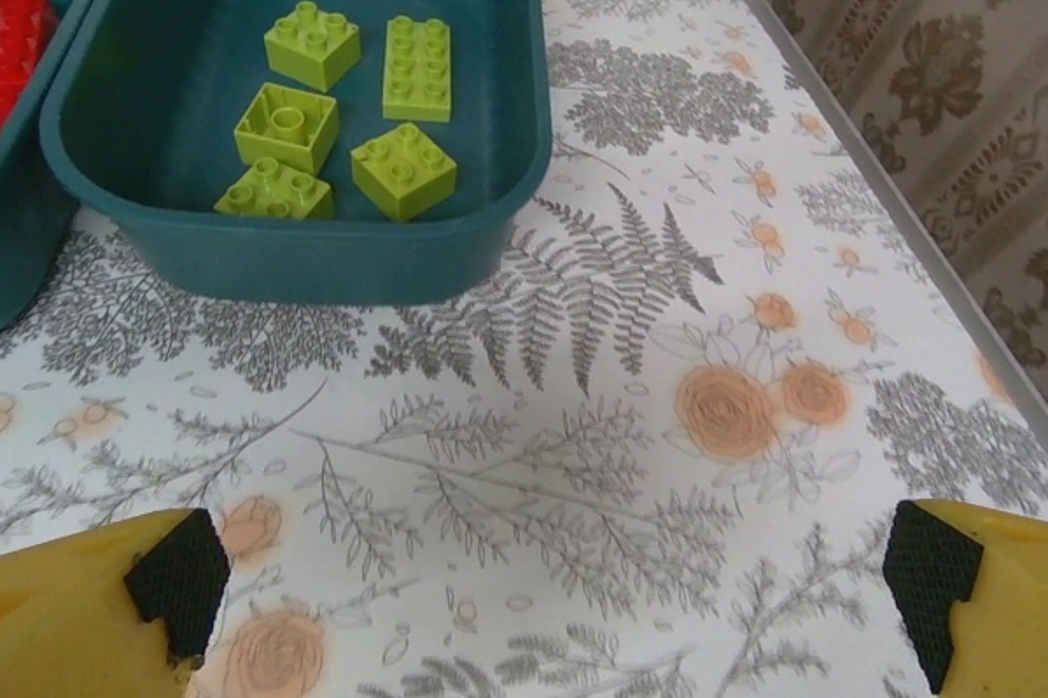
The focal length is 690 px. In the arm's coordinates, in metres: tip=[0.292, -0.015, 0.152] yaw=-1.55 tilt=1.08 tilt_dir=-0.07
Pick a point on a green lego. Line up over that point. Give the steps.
Green lego: pixel (401, 172)
Where the gripper would land: (484, 669)
Error right in the image ≈ -0.042 m
Error up in the image ≈ 0.175 m
Image right, in the arm's axes = (cos(yaw), sin(yaw)) = (cos(-1.55), sin(-1.55)) = (0.021, -1.000)
Image up, in the arm's axes = (-sin(yaw), cos(yaw)) = (1.000, 0.021)
Move = error right · image right + error up · image up = -0.042 · (0.021, -1.000) + 0.175 · (1.000, 0.021) = (0.174, 0.046) m
Target = tip + move = (0.292, -0.015) + (0.174, 0.046) = (0.466, 0.031) m
Length of the move = √(0.174² + 0.046²) = 0.180 m
Lined up before the move (within 0.02 m)? 0.180 ≥ 0.02, so no
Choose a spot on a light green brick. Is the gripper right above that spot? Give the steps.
Light green brick: pixel (289, 125)
Where the gripper would land: (484, 669)
Error right in the image ≈ -0.093 m
Error up in the image ≈ 0.201 m
Image right, in the arm's axes = (cos(yaw), sin(yaw)) = (cos(-1.55), sin(-1.55)) = (0.021, -1.000)
Image up, in the arm's axes = (-sin(yaw), cos(yaw)) = (1.000, 0.021)
Move = error right · image right + error up · image up = -0.093 · (0.021, -1.000) + 0.201 · (1.000, 0.021) = (0.199, 0.097) m
Target = tip + move = (0.292, -0.015) + (0.199, 0.097) = (0.491, 0.082) m
Length of the move = √(0.199² + 0.097²) = 0.221 m
Lined up (within 0.02 m)? 0.221 ≥ 0.02, so no
